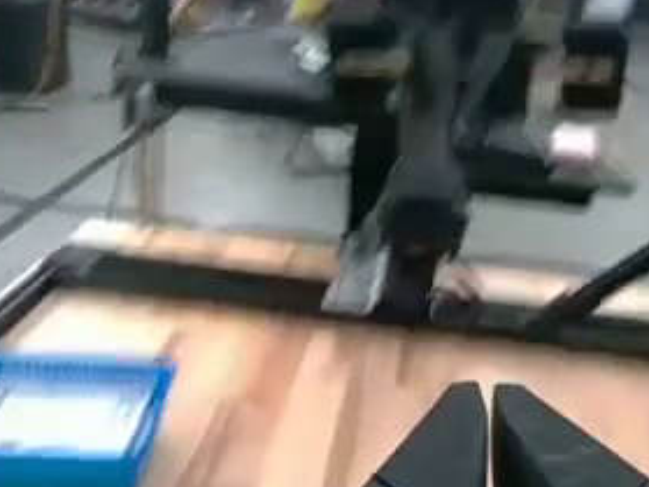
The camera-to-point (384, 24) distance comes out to 48cm.
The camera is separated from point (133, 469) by 51cm.
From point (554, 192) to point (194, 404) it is 68cm.
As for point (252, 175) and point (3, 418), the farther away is point (252, 175).
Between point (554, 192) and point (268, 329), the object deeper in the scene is point (554, 192).
